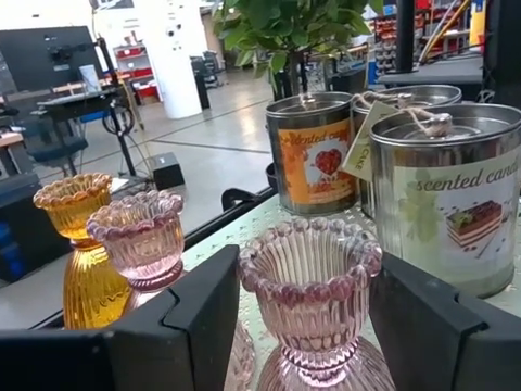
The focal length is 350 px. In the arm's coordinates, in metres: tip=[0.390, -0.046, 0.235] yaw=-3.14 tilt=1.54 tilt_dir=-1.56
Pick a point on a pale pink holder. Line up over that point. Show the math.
Pale pink holder: pixel (314, 291)
Going straight down, the gripper lands at: (303, 265)
Gap right in the picture ≈ 0.001 m
Gap up in the picture ≈ -0.024 m
Picture right, in the arm's axes = (cos(yaw), sin(yaw)) = (cos(-3.14), sin(-3.14)) = (-1.000, -0.002)
Picture up, in the arm's axes = (-sin(yaw), cos(yaw)) = (0.002, -1.000)
Move = gap right × picture right + gap up × picture up = 0.001 × (-1.000, -0.002) + (-0.024) × (0.002, -1.000) = (-0.001, 0.024) m
New position = tip + move = (0.390, -0.046) + (-0.001, 0.024) = (0.389, -0.022) m
Distance to move = √((-0.001)² + 0.024²) = 0.024 m
Lined up before the move (within 0.02 m)? 0.024 ≥ 0.02, so no
